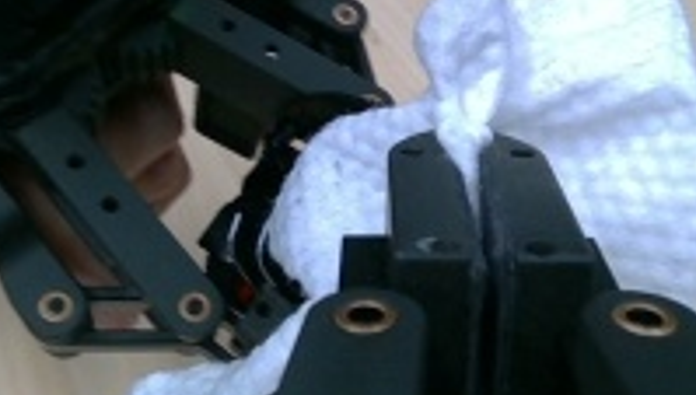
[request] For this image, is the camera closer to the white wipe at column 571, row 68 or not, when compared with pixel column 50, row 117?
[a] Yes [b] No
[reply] a
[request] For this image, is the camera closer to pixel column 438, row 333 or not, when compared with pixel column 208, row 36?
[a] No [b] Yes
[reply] b
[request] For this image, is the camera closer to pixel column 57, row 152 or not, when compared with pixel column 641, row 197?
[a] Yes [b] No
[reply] b
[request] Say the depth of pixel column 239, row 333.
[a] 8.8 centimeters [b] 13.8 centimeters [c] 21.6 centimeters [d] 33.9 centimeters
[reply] b
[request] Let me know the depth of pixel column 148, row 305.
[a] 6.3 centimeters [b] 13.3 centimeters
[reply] b
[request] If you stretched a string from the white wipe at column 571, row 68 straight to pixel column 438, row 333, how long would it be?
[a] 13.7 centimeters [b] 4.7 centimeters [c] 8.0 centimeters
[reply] b
